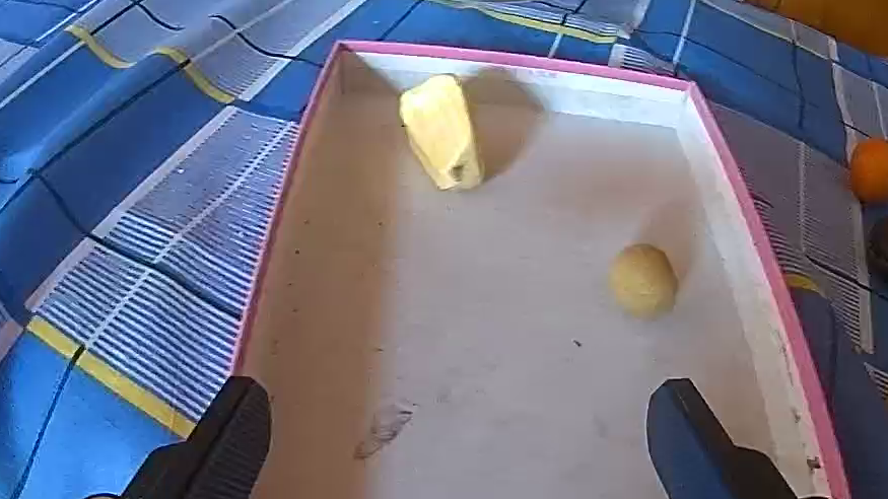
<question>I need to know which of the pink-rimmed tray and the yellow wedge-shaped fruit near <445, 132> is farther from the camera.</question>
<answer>Farther: the yellow wedge-shaped fruit</answer>
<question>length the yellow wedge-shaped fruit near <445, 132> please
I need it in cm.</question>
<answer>Probably 5.0 cm.</answer>
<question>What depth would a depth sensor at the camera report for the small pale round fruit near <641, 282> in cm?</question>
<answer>21.8 cm, roughly.</answer>
